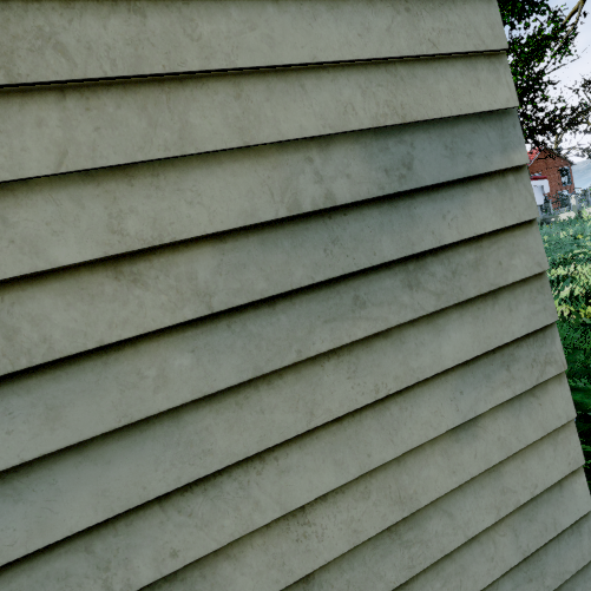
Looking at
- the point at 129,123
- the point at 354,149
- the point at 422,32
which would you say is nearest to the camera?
the point at 129,123

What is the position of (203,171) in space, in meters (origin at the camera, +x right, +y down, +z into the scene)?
(-0.30, -0.40, 1.23)

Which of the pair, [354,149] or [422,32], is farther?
[422,32]

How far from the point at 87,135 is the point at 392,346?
1259 millimetres

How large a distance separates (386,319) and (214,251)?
0.71 metres

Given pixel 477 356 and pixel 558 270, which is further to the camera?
pixel 558 270

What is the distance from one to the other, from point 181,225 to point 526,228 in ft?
5.12

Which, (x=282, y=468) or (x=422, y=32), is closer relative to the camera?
(x=282, y=468)

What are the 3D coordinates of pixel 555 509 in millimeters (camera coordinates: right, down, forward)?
(1252, 1037, 1851)

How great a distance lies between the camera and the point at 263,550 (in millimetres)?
1273

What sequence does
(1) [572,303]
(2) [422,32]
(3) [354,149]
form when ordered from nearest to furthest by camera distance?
(3) [354,149], (2) [422,32], (1) [572,303]

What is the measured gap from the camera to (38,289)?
1034 millimetres

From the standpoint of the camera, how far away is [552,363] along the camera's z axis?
1.85 m

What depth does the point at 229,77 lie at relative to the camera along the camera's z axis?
4.17 feet

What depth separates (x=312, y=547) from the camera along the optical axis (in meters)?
1.34

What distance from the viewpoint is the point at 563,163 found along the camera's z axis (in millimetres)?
55273

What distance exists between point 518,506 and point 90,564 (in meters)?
1.77

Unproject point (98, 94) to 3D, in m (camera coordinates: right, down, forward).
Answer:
(-0.58, -0.59, 1.11)

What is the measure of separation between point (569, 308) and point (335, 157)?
10.2 m

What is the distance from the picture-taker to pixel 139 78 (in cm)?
116

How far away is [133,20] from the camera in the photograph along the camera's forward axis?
1.15 meters

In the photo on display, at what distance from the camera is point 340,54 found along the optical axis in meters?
1.42

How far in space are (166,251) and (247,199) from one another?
32cm
